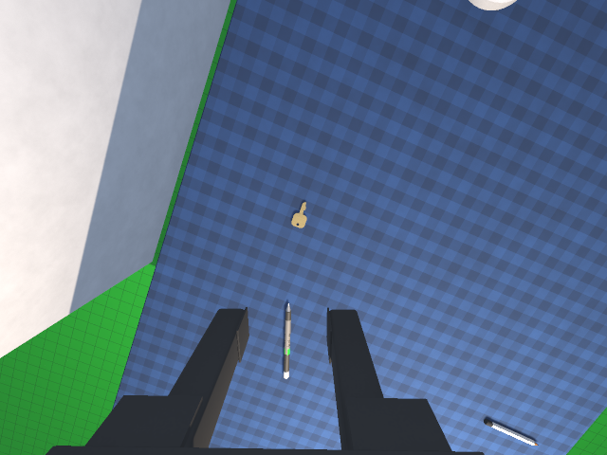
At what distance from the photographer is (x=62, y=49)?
431mm

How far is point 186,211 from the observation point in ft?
1.327

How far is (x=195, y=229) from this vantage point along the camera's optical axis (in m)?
0.411

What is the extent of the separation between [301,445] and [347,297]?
315mm

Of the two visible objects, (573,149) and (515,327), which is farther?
(515,327)

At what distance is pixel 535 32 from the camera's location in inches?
13.46

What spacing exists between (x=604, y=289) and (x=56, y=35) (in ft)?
3.064

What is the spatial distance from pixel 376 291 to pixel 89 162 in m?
0.636

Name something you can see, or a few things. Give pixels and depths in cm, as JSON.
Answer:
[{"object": "pencil", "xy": [509, 432], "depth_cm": 47.9}, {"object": "key", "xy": [300, 217], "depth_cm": 40.0}, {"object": "pen", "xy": [286, 342], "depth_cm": 44.3}]

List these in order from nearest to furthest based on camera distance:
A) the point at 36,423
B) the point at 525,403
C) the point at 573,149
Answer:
the point at 573,149 → the point at 525,403 → the point at 36,423

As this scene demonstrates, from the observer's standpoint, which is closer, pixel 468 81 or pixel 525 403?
pixel 468 81

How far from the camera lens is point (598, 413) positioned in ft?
1.563

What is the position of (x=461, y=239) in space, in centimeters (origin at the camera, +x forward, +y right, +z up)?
(40.7, 23.8, -1.8)

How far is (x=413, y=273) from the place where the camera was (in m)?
0.421

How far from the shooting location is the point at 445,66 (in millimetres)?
353

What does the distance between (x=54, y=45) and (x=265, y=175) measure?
0.390 m

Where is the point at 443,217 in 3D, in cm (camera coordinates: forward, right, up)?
(39.9, 20.7, 1.5)

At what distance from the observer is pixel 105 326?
116.5cm
